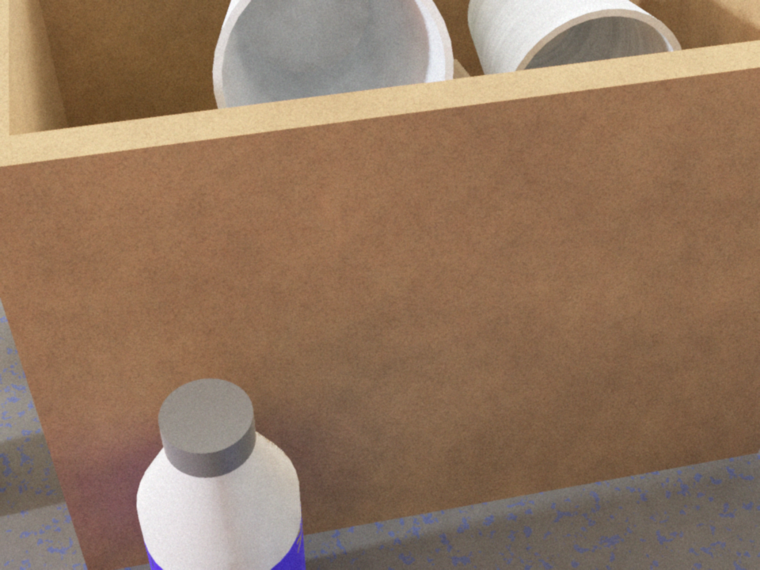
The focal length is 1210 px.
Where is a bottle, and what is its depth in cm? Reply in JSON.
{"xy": [218, 488], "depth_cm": 38.8}
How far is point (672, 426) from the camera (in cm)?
52.0
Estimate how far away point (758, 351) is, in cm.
49.5
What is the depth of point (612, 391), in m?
0.49
